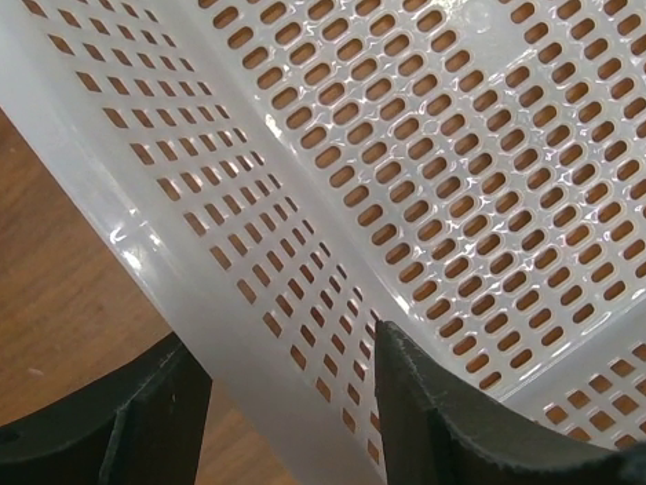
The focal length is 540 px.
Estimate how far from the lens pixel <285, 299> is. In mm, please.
Approximately 135 mm
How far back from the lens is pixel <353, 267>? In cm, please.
Approximately 19.7 cm
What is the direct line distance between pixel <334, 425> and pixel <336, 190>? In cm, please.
Approximately 10.8 cm
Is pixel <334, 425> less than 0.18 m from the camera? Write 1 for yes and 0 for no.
1
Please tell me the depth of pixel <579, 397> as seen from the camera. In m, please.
Approximately 0.194 m
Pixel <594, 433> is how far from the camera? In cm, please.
Approximately 18.0 cm
